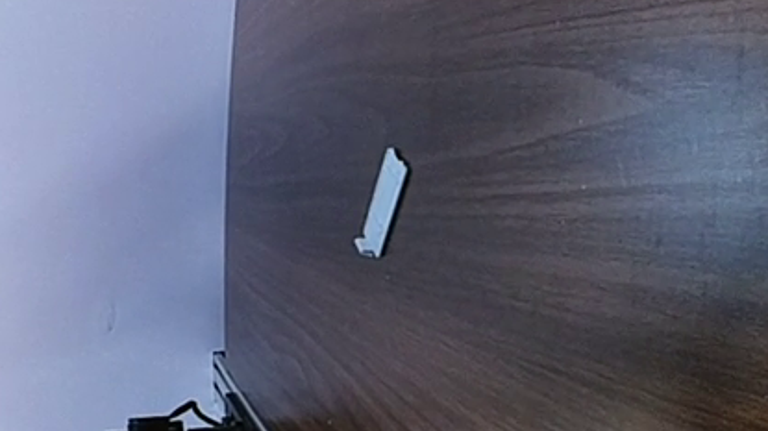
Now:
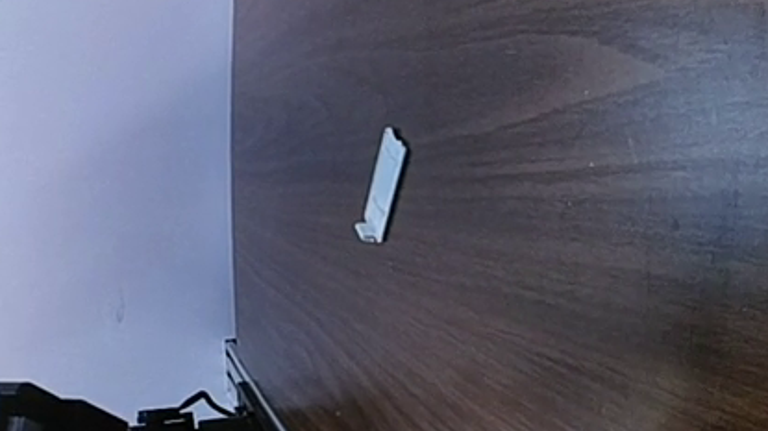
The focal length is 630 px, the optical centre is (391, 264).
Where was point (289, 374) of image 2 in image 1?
[280, 385]
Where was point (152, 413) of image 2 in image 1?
[142, 421]
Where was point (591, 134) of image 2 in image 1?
[584, 159]
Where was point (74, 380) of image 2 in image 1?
[63, 382]
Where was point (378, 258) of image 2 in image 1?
[376, 271]
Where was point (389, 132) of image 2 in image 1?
[391, 152]
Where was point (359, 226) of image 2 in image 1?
[359, 241]
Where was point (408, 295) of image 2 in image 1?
[404, 307]
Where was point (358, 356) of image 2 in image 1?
[352, 366]
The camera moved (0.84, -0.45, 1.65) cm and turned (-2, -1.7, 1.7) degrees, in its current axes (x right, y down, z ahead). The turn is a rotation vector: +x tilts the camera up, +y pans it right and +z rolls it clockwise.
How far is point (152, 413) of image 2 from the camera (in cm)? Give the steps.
Same point in image 1: (142, 421)
Lens distortion: too large to triangulate
Depth by eye ≈ 56.3 cm
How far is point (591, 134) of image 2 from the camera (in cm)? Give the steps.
Same point in image 1: (584, 159)
Lens distortion: too large to triangulate
Depth by eye ≈ 18.0 cm
